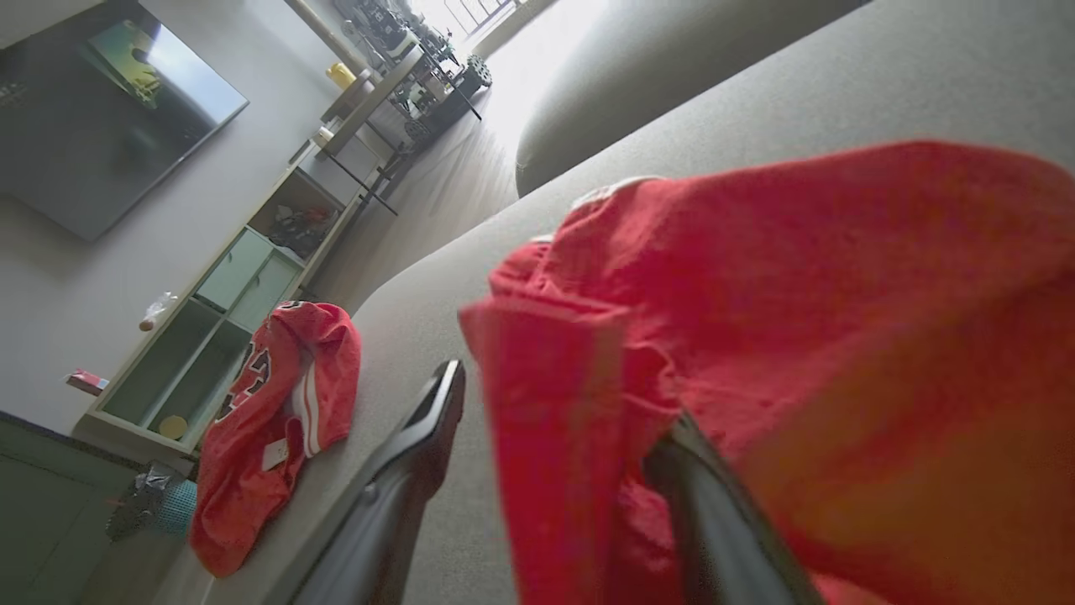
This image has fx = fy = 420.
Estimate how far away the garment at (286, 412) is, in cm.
34.3
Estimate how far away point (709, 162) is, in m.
0.23
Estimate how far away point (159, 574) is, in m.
1.42
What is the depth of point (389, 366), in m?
0.34
